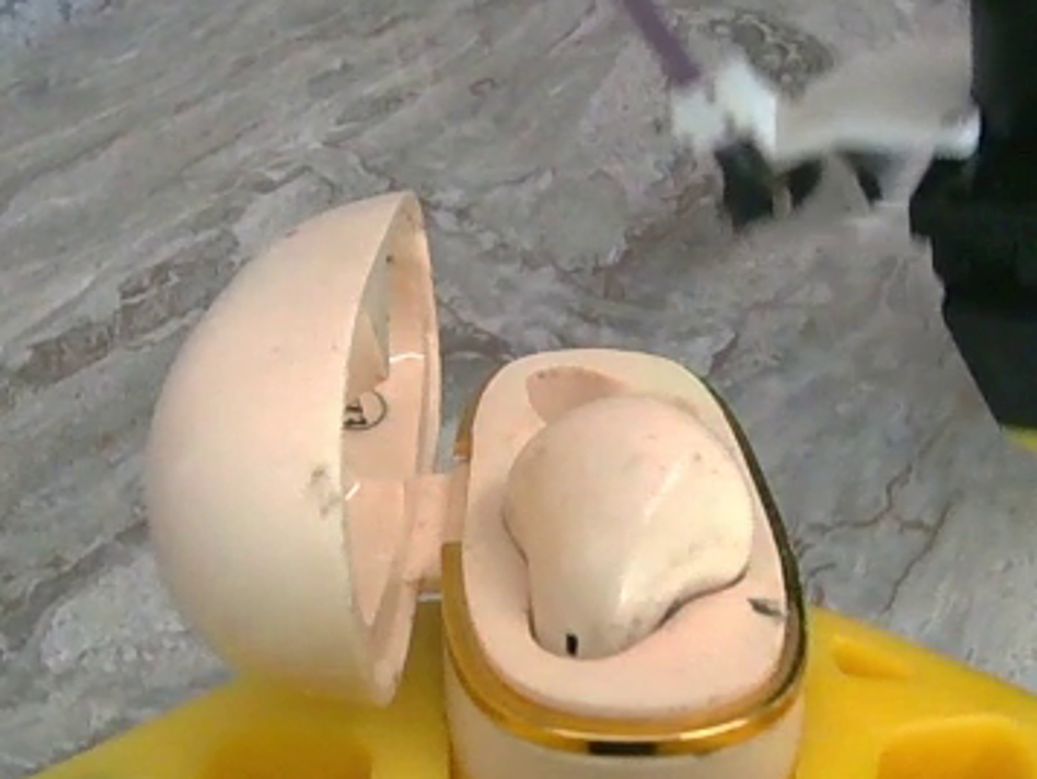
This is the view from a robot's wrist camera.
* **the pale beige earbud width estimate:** 15 millimetres
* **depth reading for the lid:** 67 millimetres
